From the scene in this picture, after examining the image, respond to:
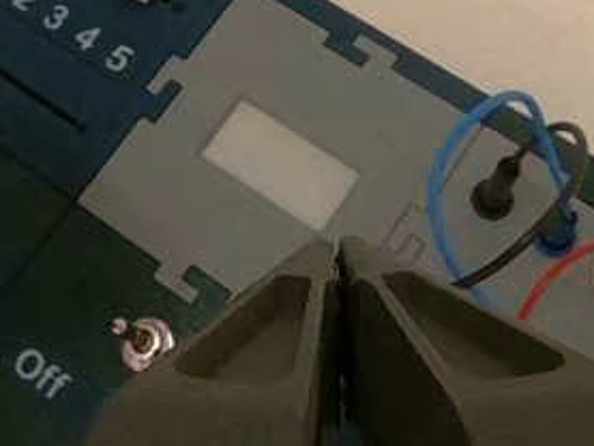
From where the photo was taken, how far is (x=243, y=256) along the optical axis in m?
0.30

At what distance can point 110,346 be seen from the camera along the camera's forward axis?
0.30 metres

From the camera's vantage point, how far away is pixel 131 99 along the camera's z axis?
12.46 inches

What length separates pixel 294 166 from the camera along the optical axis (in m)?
0.31

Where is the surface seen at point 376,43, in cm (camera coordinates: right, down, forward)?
(2.8, -6.4, 32.0)

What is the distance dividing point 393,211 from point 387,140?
0.03 metres

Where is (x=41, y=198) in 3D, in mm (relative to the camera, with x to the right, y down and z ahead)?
(-87, -9, 309)

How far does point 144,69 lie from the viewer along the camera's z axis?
12.57 inches

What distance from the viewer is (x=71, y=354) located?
0.972 feet

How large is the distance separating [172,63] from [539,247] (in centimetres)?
14.0

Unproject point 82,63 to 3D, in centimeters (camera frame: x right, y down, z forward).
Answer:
(-7.7, -5.8, 32.1)

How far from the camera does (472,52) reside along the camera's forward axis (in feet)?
1.32

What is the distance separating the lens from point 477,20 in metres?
0.41

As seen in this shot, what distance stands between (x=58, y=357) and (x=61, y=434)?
24mm

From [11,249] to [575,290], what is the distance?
186mm

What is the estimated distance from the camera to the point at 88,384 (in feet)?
0.96
